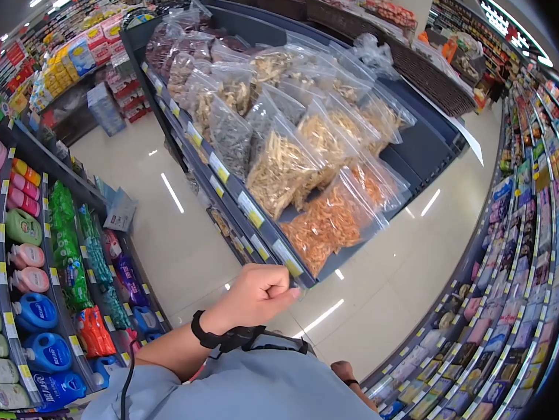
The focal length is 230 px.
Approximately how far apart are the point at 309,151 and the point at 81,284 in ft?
3.661

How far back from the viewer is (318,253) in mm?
406

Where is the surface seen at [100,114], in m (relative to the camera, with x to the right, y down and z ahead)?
(-2.033, -1.124, 1.842)

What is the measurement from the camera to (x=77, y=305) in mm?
658

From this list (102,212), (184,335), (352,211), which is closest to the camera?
(184,335)

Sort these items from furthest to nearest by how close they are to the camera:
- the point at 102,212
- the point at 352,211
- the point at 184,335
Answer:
the point at 102,212 > the point at 352,211 > the point at 184,335

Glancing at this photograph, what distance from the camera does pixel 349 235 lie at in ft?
1.275

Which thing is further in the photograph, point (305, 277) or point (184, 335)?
point (305, 277)

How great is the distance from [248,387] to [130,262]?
1.557 m

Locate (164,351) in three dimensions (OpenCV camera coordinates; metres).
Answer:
(-0.179, 0.239, 0.284)

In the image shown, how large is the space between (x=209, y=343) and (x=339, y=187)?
0.360 m

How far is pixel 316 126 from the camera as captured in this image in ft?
1.399

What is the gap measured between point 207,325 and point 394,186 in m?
0.492

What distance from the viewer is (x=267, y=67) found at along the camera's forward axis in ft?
1.421

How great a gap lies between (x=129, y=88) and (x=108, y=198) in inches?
55.25

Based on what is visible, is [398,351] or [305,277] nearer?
[305,277]

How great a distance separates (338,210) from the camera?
1.318 ft

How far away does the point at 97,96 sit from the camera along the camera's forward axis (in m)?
1.654

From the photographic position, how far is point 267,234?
0.482 m

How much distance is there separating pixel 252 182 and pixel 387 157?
344mm

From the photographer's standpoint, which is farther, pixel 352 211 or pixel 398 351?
pixel 398 351

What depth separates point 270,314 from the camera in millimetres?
297

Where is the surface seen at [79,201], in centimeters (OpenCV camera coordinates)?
(-132.7, -5.0, 107.4)
